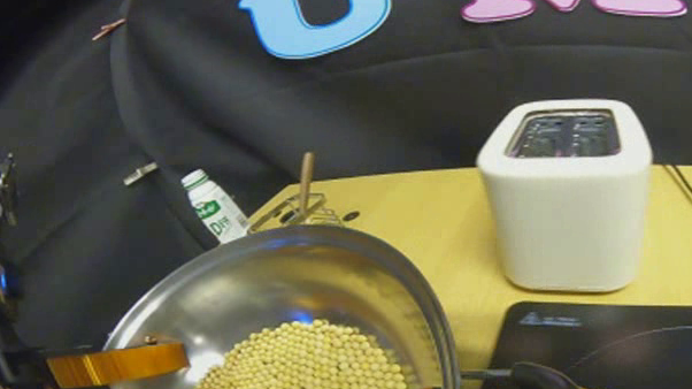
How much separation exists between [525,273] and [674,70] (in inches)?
21.00

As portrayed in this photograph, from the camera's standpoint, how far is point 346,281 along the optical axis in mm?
224

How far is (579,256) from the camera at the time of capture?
216 millimetres

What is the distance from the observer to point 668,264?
0.208m

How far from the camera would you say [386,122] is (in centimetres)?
77.1

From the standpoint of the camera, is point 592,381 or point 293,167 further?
point 293,167

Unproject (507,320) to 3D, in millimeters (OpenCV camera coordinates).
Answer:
(115, 104, 218)

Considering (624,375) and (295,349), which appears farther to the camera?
(295,349)

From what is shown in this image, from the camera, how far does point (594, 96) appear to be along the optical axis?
492 millimetres

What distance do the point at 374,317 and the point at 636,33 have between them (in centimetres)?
63.8

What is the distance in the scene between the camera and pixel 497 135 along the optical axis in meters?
0.282

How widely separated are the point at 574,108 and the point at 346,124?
582mm

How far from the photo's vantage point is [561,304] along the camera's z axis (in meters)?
0.205

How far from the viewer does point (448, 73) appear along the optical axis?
25.07 inches

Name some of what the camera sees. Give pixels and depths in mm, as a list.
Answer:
- white toaster (566, 196): 196 mm

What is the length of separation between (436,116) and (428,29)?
0.226 metres

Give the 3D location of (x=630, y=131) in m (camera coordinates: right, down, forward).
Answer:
(0.214, -0.074, 0.208)

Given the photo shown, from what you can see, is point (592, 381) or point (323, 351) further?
point (323, 351)
